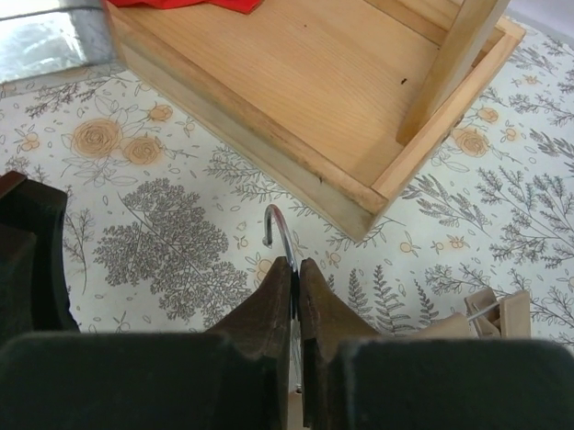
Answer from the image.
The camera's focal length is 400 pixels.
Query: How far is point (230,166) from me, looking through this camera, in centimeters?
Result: 32.9
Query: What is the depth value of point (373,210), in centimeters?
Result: 25.8
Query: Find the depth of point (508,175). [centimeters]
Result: 33.9
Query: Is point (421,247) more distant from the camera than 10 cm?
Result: yes
